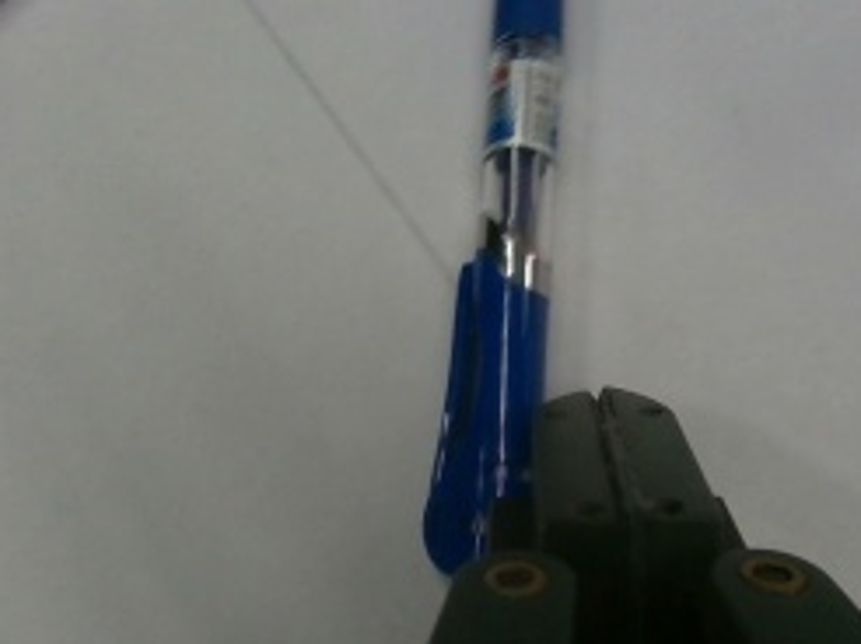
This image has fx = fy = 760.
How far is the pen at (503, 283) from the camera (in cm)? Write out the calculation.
True size ≈ 1.4 cm
Endpoints: (459, 277), (543, 289)
Apparent size = √((543 − 459)² + (289 − 277)²) = 85 px
Distance = focal length × true size ÷ apparent size = 760 × 1.4 ÷ 85 = 12.5 cm
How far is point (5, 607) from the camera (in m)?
0.12
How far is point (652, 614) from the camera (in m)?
0.08
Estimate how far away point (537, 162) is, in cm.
12.4
